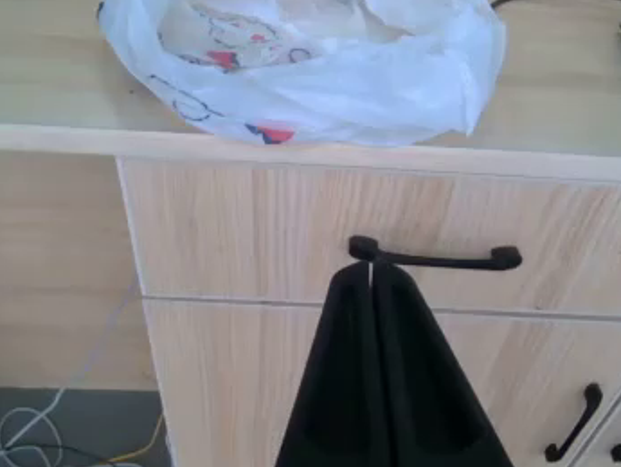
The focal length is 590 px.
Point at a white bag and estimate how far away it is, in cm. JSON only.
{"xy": [355, 76], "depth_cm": 31.1}
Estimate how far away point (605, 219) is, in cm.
42.2
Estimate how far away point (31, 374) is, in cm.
124.6
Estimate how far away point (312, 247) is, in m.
0.431
